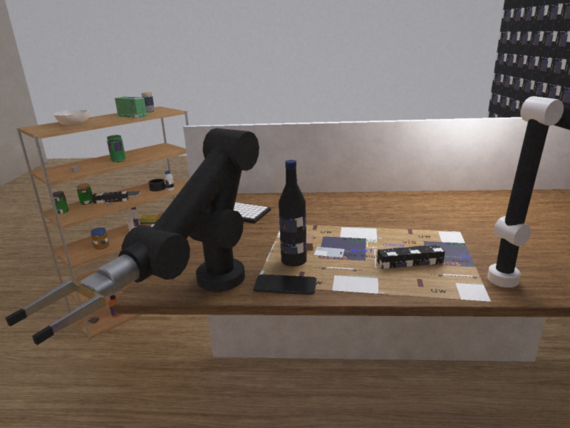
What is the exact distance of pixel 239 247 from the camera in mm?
1351

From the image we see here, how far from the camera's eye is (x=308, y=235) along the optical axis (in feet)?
4.43

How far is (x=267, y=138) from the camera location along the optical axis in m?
1.71

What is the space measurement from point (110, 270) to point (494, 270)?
924 millimetres

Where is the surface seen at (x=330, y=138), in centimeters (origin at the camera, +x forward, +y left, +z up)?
(169.3, -18.3, 30.2)

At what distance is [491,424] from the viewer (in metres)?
1.75

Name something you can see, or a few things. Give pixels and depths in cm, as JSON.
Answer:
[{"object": "card", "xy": [329, 252], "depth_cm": 129.4}, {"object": "bottle", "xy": [292, 220], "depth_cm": 116.8}, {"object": "phone", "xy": [286, 284], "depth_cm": 112.4}, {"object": "box", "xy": [410, 256], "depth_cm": 118.7}]

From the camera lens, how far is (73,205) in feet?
7.65

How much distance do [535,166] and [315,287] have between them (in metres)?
0.59

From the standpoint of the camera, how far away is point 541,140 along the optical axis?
37.67 inches

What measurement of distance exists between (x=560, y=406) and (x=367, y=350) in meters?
0.83

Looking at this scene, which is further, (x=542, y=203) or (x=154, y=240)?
(x=542, y=203)

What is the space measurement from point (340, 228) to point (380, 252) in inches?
10.42

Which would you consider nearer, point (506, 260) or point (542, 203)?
point (506, 260)

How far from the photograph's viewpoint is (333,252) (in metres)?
1.29

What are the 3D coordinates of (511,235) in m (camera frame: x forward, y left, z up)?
(1.032, -0.548, -0.053)

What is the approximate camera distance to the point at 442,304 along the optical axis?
3.383ft

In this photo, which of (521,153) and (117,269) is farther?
(521,153)
